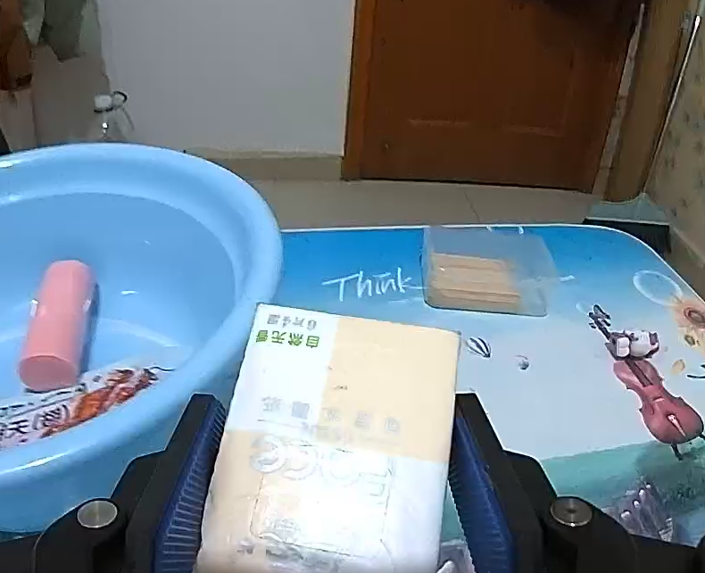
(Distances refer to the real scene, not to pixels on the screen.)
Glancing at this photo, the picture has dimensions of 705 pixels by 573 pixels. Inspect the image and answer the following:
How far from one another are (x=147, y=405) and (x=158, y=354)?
0.140 m

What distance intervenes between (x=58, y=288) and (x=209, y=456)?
0.802ft

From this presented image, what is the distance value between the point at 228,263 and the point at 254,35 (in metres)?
1.368

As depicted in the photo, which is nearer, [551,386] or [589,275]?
[551,386]

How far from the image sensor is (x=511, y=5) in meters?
1.421

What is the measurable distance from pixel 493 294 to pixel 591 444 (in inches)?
5.03

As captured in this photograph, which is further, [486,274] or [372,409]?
[486,274]

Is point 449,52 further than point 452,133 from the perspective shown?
No

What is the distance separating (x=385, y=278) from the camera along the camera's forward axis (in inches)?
15.37

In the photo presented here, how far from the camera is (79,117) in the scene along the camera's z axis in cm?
148.3

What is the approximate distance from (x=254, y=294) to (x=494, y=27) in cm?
154.3

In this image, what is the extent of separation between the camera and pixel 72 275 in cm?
30.7

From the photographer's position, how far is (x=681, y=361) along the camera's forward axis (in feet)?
1.097

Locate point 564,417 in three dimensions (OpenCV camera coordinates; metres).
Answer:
(0.120, 0.075, 0.290)

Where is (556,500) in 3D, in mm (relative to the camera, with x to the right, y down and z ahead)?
(34, 35, 82)

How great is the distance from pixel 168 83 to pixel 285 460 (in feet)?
5.228

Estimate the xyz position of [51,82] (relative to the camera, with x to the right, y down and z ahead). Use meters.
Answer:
(-0.906, -0.610, 1.396)

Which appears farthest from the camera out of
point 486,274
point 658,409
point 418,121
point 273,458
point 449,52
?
point 418,121

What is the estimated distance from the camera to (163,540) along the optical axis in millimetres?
74

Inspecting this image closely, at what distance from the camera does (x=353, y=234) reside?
0.434 m

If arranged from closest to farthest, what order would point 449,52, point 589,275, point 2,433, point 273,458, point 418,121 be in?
point 273,458, point 2,433, point 589,275, point 449,52, point 418,121

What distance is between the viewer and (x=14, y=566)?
66 millimetres

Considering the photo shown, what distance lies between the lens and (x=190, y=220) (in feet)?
0.970
